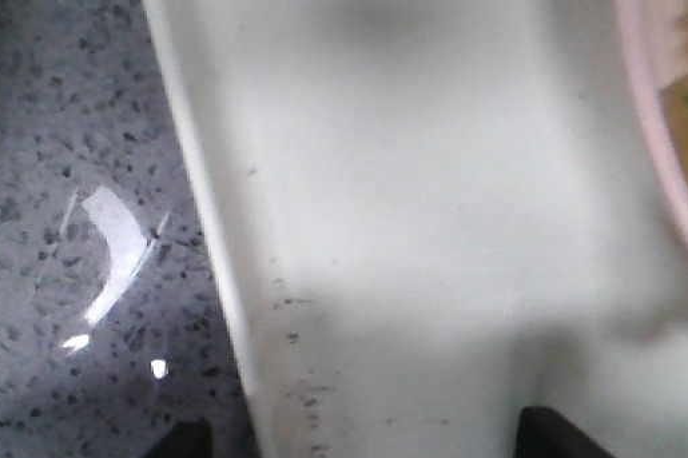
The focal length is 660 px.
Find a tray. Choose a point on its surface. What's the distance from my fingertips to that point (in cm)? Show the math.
Where the fingertips would meet: at (362, 453), depth: about 12.0 cm
Tray: at (389, 241), depth: about 12.5 cm
Forward = object depth - fingertip depth = 12.5 - 12.0 = 0.5 cm
Right of the fingertips: about 0.5 cm
Down from the fingertips: about -3.9 cm
Total distance = sqrt(forward^2 + right^2 + down^2) = sqrt(0.5^2 + 0.5^2 + (-3.9)^2) = 4.0 cm
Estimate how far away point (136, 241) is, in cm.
12.8
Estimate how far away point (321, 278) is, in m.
0.13
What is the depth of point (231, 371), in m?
0.13
